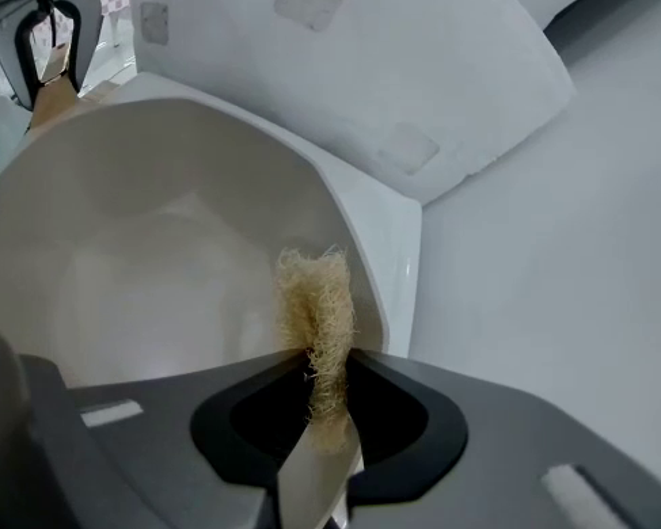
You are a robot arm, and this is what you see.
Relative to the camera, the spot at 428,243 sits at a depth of 25 cm.
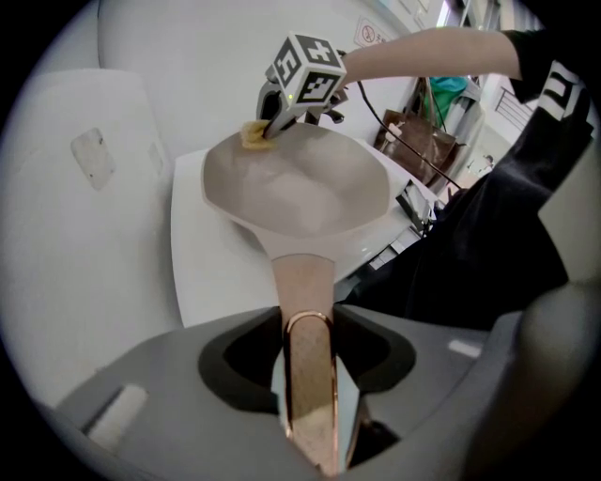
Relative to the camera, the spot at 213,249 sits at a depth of 16 cm.
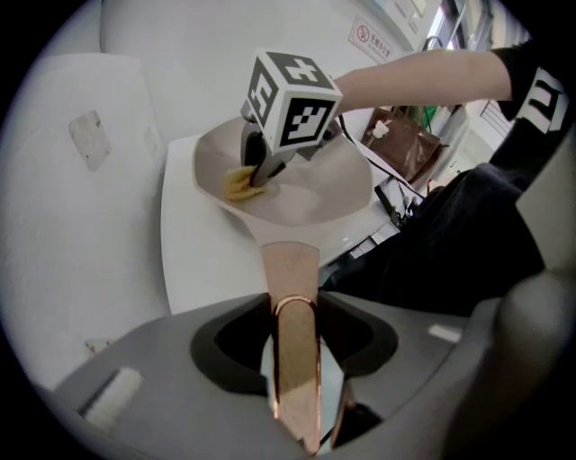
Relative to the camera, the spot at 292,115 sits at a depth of 9 cm.
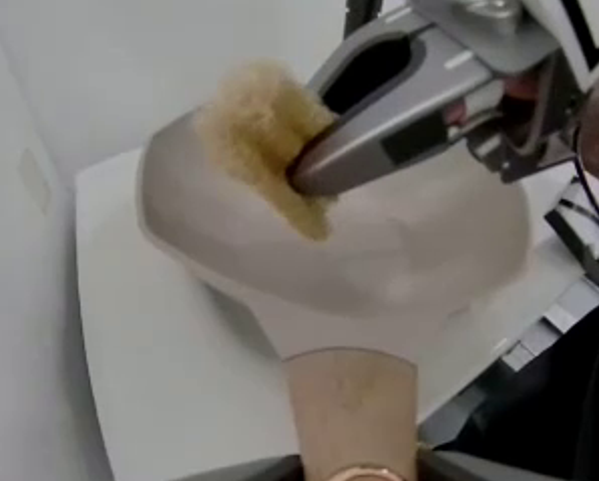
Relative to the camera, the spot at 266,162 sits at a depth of 14 cm.
